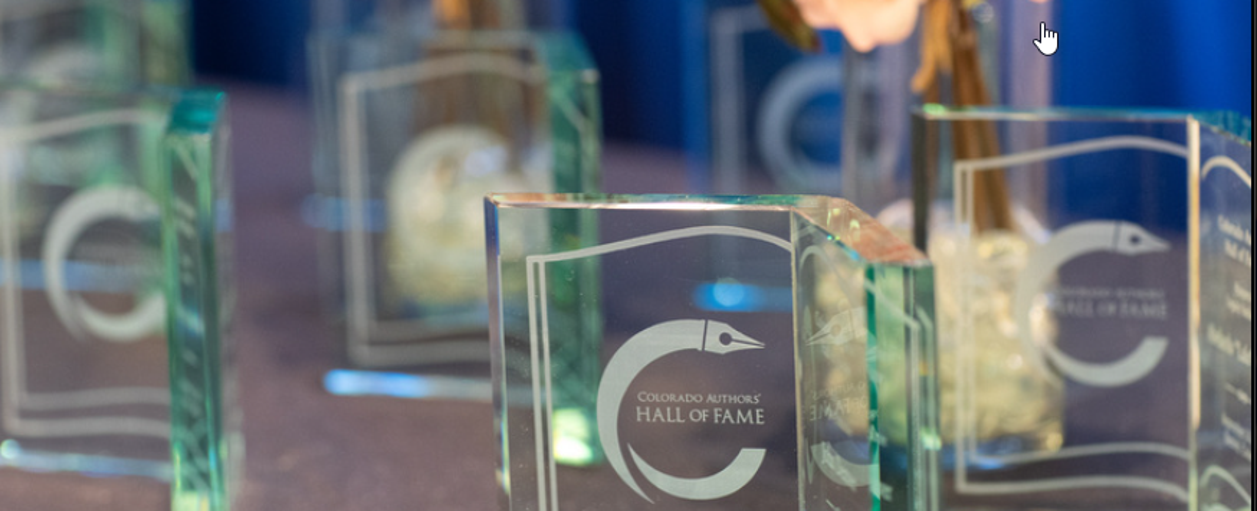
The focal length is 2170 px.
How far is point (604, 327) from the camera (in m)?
0.767
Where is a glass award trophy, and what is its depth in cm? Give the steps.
Pixel: (437, 179)
Opposite edges: (348, 392), (495, 32)
Apparent size = √((495 - 348)² + (392 - 32)²) = 389 px
Actual size ≈ 18.5 cm
Distance from the camera = focal length × actual size / apparent size = 2170 × 18.5 / 389 = 103.2 cm
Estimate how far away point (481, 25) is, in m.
1.058
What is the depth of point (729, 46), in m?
1.209
